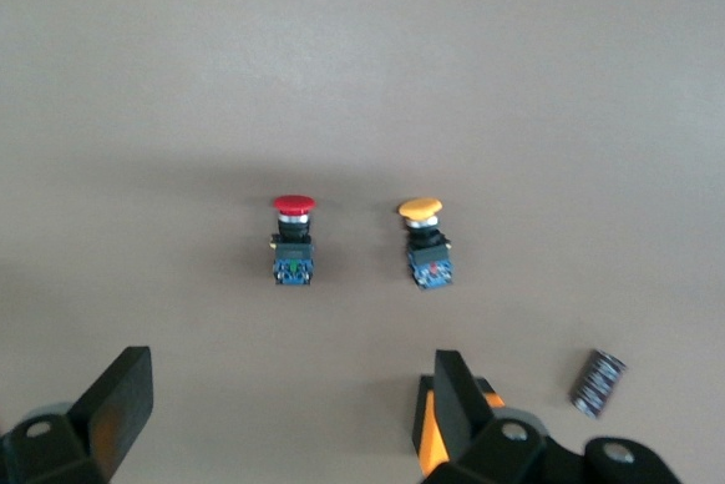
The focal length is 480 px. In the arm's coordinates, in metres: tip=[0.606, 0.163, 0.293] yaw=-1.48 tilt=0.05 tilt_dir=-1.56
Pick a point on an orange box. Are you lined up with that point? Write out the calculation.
Orange box: pixel (426, 442)
Going straight down, the gripper lands at: (298, 217)
Error right in the image ~ 0.118 m
Error up in the image ~ -0.219 m
Image right, in the arm's axes = (cos(yaw), sin(yaw)) = (cos(-1.48), sin(-1.48)) = (0.091, -0.996)
Image up, in the arm's axes = (-sin(yaw), cos(yaw)) = (0.996, 0.091)
Move = error right * image right + error up * image up = 0.118 * (0.091, -0.996) + (-0.219) * (0.996, 0.091) = (-0.207, -0.137) m
Goal = tip + move = (0.606, 0.163) + (-0.207, -0.137) = (0.399, 0.026) m
Distance to move = sqrt((-0.207)**2 + (-0.137)**2) = 0.248 m
Lined up (within 0.02 m)? 0.248 >= 0.02, so no
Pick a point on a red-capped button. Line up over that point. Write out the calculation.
Red-capped button: pixel (293, 240)
Going straight down, the gripper lands at: (298, 217)
Error right in the image ~ -0.005 m
Error up in the image ~ -0.023 m
Image right, in the arm's axes = (cos(yaw), sin(yaw)) = (cos(-1.48), sin(-1.48)) = (0.091, -0.996)
Image up, in the arm's axes = (-sin(yaw), cos(yaw)) = (0.996, 0.091)
Move = error right * image right + error up * image up = -0.005 * (0.091, -0.996) + (-0.023) * (0.996, 0.091) = (-0.023, 0.003) m
Goal = tip + move = (0.606, 0.163) + (-0.023, 0.003) = (0.583, 0.166) m
Distance to move = sqrt((-0.023)**2 + 0.003**2) = 0.023 m
Lined up to begin with (within 0.02 m)? 0.023 >= 0.02, so no
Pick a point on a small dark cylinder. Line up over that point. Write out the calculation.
Small dark cylinder: pixel (598, 382)
Going straight down, the gripper lands at: (298, 217)
Error right in the image ~ 0.300 m
Error up in the image ~ -0.179 m
Image right, in the arm's axes = (cos(yaw), sin(yaw)) = (cos(-1.48), sin(-1.48)) = (0.091, -0.996)
Image up, in the arm's axes = (-sin(yaw), cos(yaw)) = (0.996, 0.091)
Move = error right * image right + error up * image up = 0.300 * (0.091, -0.996) + (-0.179) * (0.996, 0.091) = (-0.151, -0.315) m
Goal = tip + move = (0.606, 0.163) + (-0.151, -0.315) = (0.455, -0.152) m
Distance to move = sqrt((-0.151)**2 + (-0.315)**2) = 0.349 m
Lined up to begin with (within 0.02 m)? 0.349 >= 0.02, so no
